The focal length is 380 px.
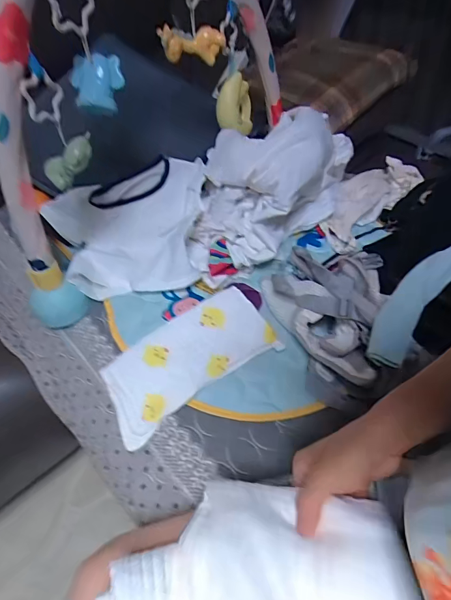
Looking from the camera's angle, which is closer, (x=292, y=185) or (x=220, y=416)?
(x=220, y=416)

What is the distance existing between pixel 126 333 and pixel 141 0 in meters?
0.56

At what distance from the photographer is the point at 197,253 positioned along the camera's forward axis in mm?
680

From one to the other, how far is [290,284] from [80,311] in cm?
35.3

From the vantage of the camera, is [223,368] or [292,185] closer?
[223,368]

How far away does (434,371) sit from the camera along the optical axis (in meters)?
0.36

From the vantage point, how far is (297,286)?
59.7 cm

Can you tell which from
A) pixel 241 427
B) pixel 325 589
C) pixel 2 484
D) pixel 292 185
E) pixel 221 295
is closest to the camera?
pixel 325 589

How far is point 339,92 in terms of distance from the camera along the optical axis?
789 mm

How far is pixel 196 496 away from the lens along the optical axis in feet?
1.57

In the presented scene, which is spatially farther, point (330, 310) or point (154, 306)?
point (154, 306)

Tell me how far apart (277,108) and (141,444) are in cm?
65.0

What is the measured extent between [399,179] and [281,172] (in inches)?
10.83

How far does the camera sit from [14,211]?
21.05 inches

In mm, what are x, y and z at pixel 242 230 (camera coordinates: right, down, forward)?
(30, -125, 677)

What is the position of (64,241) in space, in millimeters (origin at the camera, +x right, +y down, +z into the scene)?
(-310, -112, 729)

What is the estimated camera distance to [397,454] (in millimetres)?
347

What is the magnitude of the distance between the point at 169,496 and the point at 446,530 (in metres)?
0.33

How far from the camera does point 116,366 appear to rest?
0.57 metres

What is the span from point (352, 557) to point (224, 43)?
70.2 cm

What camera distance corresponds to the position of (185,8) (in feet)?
1.86

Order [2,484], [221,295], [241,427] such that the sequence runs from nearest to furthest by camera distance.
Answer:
[241,427], [221,295], [2,484]

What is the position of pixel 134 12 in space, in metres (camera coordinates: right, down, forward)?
(-0.163, -0.516, 0.681)
